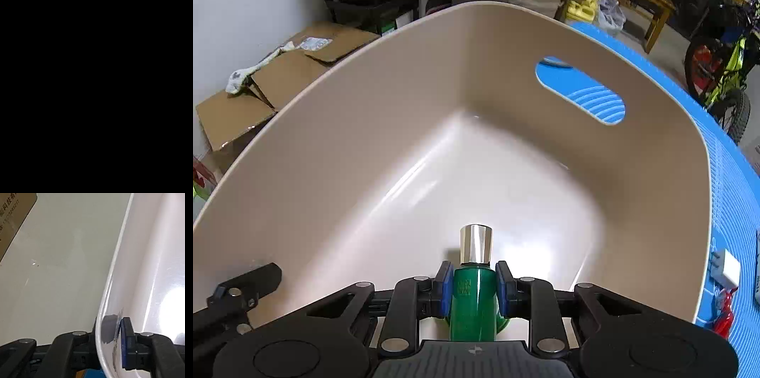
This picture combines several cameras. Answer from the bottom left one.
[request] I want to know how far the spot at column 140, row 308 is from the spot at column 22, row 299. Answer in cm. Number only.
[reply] 61.3
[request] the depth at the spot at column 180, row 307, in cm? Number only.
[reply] 22.0
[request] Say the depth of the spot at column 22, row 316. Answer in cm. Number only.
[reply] 74.2
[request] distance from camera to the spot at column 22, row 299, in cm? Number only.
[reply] 76.6
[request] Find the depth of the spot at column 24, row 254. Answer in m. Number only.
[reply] 0.834
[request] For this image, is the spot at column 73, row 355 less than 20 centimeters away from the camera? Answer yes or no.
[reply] yes
